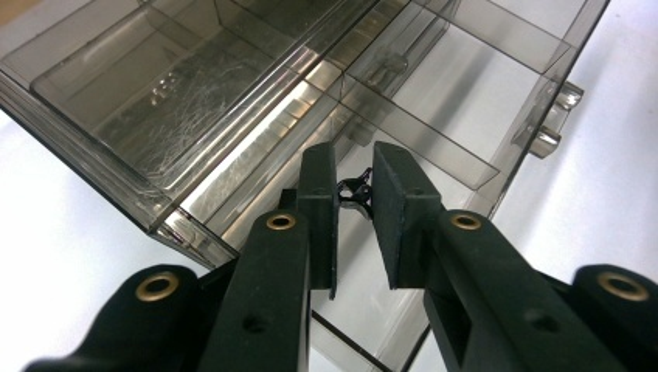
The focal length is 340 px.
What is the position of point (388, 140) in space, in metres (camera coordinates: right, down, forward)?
(0.039, -0.029, 0.216)

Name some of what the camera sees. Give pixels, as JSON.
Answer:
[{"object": "scratched compartment floor", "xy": [187, 86]}]

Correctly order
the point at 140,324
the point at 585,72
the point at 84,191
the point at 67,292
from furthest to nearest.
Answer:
the point at 585,72, the point at 84,191, the point at 67,292, the point at 140,324

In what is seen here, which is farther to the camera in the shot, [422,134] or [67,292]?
[422,134]

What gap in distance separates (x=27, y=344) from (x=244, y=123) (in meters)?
0.166

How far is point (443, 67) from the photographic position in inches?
9.54

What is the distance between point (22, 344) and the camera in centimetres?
16.2

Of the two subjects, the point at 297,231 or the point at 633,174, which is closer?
the point at 297,231

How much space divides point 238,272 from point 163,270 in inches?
0.60

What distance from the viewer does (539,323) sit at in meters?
0.052

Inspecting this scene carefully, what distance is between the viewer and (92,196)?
0.636 ft

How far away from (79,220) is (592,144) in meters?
0.318

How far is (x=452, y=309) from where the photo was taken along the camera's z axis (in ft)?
0.246

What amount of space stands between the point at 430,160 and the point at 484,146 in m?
0.039

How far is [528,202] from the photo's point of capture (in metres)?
0.201

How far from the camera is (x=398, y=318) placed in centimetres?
17.2

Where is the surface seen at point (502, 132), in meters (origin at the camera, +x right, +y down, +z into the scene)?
(0.115, -0.035, 0.221)

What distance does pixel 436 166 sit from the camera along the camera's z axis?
0.209 meters
